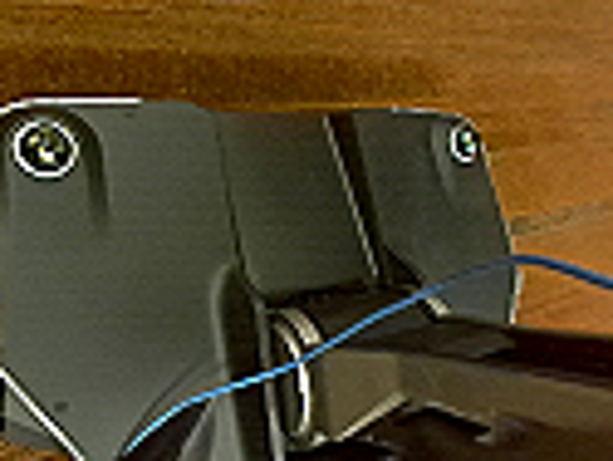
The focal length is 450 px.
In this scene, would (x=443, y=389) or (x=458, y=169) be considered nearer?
(x=443, y=389)

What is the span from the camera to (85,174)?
0.417 meters

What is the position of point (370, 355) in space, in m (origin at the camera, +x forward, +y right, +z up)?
(0.334, 0.046, -0.093)

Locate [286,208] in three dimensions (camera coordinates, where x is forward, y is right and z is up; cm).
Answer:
(54.7, -2.5, 2.7)

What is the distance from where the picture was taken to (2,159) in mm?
387

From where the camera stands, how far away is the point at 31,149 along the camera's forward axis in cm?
39.4

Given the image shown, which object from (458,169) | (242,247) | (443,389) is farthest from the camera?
(458,169)

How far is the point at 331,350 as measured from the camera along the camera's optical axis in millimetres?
363

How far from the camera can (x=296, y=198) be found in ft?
1.833

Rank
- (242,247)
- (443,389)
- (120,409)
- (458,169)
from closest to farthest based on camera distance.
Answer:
1. (443,389)
2. (120,409)
3. (242,247)
4. (458,169)

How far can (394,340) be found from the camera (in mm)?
362

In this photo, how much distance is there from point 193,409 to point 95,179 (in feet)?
0.783

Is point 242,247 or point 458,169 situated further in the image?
point 458,169

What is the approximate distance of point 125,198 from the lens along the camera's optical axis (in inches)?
16.94

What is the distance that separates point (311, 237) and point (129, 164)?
22.7cm

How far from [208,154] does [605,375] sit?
38.7cm

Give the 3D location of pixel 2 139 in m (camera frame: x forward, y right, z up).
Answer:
(0.389, -0.276, 0.083)

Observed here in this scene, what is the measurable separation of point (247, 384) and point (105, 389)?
5.01 inches

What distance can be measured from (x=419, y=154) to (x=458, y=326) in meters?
0.309

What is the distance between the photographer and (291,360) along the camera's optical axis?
388 mm

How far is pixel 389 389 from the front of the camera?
0.320 meters

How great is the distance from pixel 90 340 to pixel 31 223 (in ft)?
0.391
